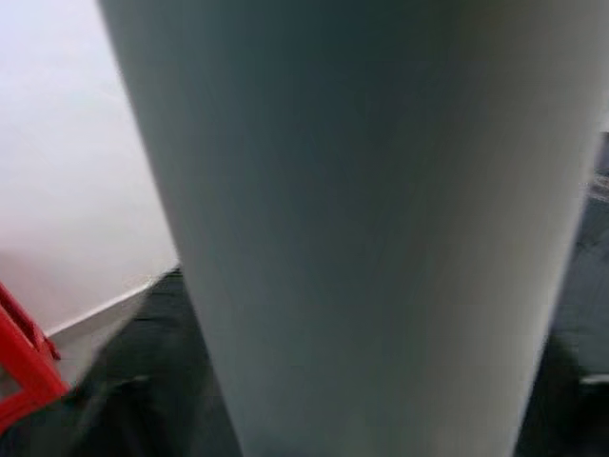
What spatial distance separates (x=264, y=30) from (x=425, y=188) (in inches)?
0.93

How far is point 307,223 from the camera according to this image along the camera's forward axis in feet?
0.147

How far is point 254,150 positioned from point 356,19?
17mm

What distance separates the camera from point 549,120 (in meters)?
0.042

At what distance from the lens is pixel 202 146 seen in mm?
45

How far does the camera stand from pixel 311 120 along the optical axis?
0.133ft

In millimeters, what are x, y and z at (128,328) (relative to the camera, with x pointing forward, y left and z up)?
(65, 30, -18)

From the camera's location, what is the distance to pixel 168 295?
71 mm

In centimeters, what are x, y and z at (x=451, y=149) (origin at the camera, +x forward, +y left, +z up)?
(4.1, -1.5, 0.8)

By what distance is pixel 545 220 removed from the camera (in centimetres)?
4.8

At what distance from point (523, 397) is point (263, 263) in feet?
0.160

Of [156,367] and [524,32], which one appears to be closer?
[524,32]

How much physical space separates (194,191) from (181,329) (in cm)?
2.8

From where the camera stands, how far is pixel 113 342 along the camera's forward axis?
0.206 ft

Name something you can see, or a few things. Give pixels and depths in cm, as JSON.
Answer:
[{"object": "leg", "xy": [362, 229], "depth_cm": 4.5}]

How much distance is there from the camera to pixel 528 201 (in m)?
0.045
